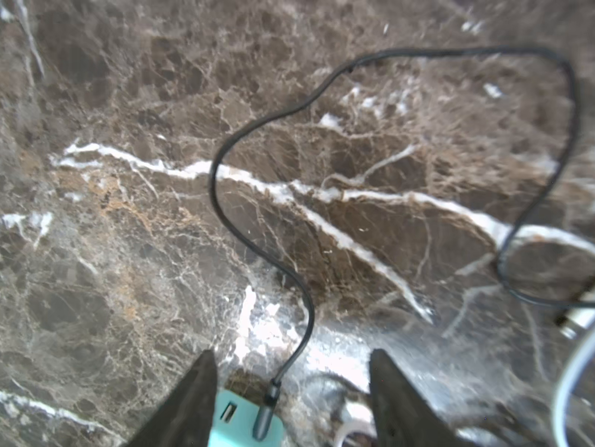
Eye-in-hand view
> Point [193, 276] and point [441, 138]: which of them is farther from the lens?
Point [193, 276]
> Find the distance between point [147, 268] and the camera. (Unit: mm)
147 millimetres
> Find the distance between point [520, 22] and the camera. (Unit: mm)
105 millimetres
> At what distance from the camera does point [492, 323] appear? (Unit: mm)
114 millimetres
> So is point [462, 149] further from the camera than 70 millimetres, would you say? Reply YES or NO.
YES
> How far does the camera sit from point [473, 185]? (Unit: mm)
112 millimetres
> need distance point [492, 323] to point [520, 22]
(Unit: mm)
119 millimetres
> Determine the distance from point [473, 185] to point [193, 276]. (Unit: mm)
147 millimetres
